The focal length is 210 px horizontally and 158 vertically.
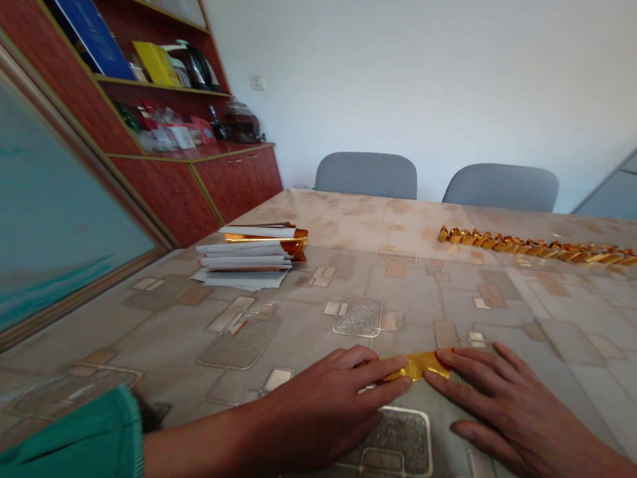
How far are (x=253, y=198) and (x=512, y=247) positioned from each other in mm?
1599

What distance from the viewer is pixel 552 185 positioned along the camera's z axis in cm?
55.5

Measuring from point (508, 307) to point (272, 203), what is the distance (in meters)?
0.681

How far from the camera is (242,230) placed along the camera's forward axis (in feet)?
1.426

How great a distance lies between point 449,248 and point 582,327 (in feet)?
0.890

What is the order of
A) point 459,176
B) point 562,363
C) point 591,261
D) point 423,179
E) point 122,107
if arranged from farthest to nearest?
point 423,179 > point 122,107 > point 459,176 > point 591,261 > point 562,363

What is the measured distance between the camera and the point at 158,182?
1.320 metres

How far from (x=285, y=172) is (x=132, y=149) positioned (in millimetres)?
909

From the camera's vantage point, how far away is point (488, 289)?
12.36 inches

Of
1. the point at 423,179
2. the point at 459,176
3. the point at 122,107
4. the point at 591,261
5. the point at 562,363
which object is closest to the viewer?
the point at 562,363

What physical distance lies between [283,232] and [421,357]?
34.1 centimetres

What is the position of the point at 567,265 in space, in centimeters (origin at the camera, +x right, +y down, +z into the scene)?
(54.4, 8.1, 33.8)

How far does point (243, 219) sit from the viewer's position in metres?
0.621

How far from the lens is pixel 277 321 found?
1.062ft

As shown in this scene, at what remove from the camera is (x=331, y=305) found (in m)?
0.334

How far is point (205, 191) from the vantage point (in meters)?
1.269

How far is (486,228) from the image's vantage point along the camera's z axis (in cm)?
49.7

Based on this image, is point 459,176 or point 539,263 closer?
point 539,263

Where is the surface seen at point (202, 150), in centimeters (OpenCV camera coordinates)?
(-68.8, -73.8, 153.1)

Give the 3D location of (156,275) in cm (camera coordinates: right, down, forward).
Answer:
(-26.2, 8.2, 44.4)

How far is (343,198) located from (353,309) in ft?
1.731

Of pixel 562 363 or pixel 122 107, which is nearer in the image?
pixel 562 363

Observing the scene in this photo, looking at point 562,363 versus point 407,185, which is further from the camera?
point 407,185
